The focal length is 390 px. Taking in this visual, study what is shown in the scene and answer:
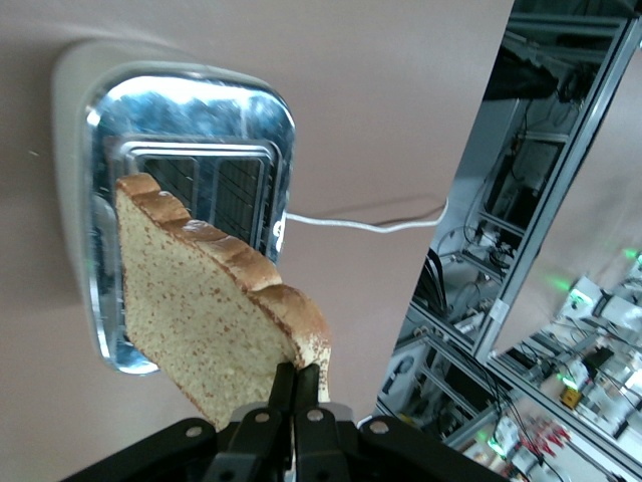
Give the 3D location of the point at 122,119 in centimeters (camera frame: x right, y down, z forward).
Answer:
(-11.8, -7.2, 22.7)

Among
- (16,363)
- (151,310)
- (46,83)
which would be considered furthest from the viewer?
(16,363)

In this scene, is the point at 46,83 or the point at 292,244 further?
the point at 292,244

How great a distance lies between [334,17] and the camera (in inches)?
18.76

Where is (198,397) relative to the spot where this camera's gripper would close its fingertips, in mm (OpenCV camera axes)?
(-54, 20, 35)

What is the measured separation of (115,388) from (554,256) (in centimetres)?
145.3

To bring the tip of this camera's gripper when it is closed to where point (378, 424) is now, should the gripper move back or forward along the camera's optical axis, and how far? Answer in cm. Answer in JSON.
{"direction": "back", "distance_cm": 5.5}

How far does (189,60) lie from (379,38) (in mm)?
268

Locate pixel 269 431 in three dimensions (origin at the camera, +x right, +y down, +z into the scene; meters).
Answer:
(-0.015, 0.054, 0.110)

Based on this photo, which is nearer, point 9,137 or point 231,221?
point 231,221

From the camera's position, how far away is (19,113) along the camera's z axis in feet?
1.112

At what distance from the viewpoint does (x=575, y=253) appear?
1.557 metres

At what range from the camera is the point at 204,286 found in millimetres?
173

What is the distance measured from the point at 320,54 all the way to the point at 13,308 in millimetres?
455

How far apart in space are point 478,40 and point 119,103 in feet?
2.058

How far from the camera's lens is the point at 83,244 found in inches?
9.92

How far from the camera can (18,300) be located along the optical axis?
40.8 centimetres

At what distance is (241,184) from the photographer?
304 millimetres

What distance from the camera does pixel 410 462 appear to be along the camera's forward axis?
0.308 ft

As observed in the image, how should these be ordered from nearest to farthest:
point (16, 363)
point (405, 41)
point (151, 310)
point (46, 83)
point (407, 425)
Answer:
point (407, 425) < point (151, 310) < point (46, 83) < point (16, 363) < point (405, 41)

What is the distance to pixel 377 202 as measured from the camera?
682mm

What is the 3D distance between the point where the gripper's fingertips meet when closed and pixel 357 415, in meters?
0.951

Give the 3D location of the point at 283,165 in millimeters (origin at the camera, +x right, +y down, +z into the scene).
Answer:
(-32, -62, 312)

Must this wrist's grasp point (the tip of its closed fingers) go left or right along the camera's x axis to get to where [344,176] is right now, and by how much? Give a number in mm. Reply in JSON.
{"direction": "right", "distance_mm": 44}

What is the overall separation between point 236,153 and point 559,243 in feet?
4.684

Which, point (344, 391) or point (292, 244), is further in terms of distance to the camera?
point (344, 391)
